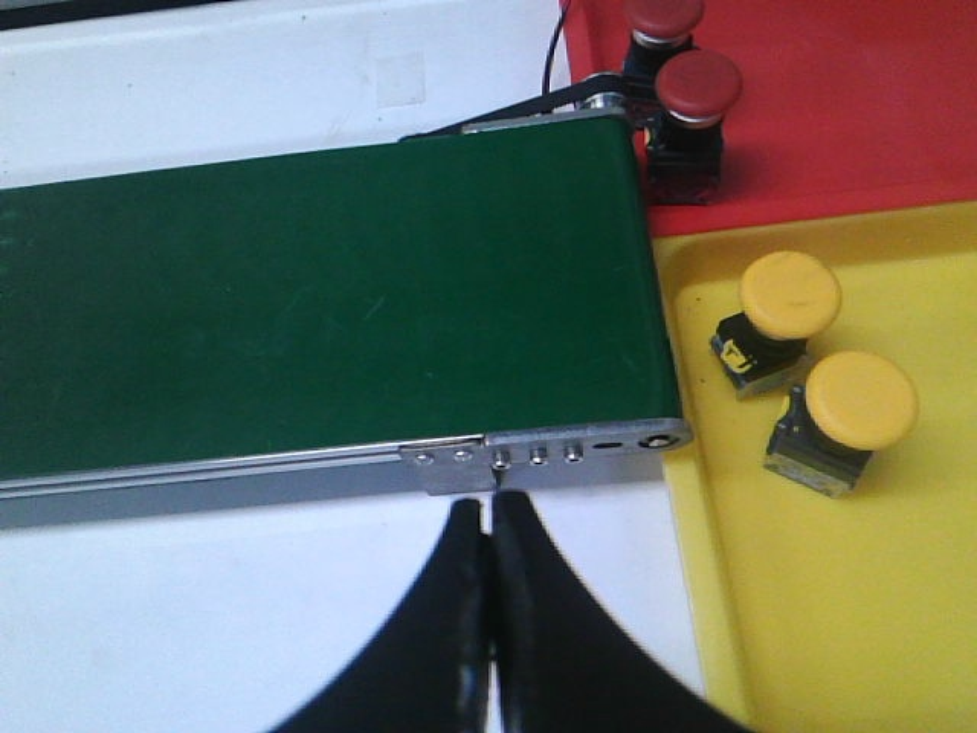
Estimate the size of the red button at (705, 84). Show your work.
Physical size ≈ 3.7 cm
Opposite edges: (657, 84), (741, 84)
Size in pixels = 741 − 657 = 84 px
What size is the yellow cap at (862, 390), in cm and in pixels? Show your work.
Physical size ≈ 3.7 cm
Opposite edges: (862, 353), (862, 449)
Size in pixels = 449 − 353 = 96 px
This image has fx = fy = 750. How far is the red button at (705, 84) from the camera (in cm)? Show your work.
Distance from the camera = focal length × physical size / size in pixels = 750 × 3.7 / 84 = 33.0 cm
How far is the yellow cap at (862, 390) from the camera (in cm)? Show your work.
Distance from the camera = focal length × physical size / size in pixels = 750 × 3.7 / 96 = 28.9 cm
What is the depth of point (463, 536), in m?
0.097
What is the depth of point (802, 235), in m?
0.363
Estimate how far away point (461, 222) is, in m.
0.333
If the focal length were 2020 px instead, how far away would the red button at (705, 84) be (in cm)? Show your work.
Distance from the camera = focal length × physical size / size in pixels = 2020 × 3.7 / 84 = 89.0 cm
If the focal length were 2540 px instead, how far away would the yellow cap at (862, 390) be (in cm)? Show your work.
Distance from the camera = focal length × physical size / size in pixels = 2540 × 3.7 / 96 = 97.9 cm
